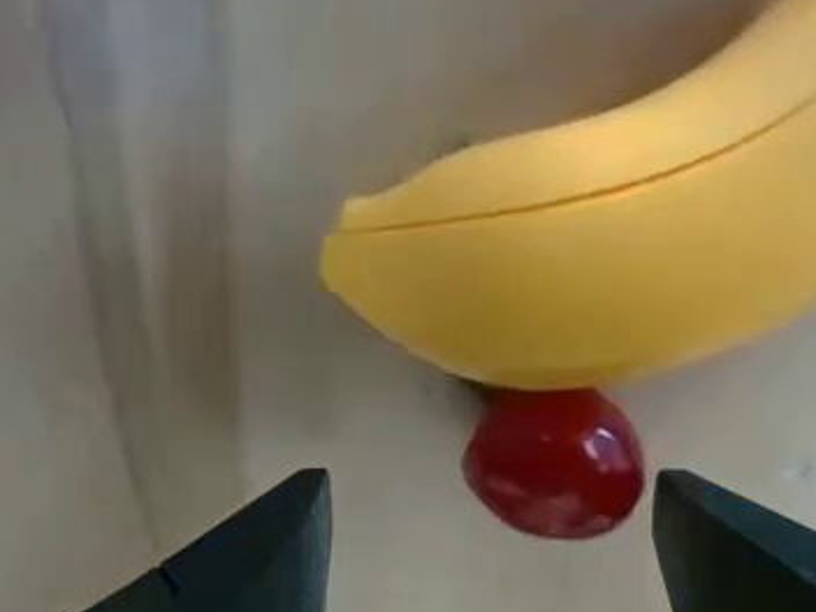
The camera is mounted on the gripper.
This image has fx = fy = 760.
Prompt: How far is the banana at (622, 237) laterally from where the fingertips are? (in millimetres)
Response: Right by 10 mm

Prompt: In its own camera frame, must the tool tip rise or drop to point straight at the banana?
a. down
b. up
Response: b

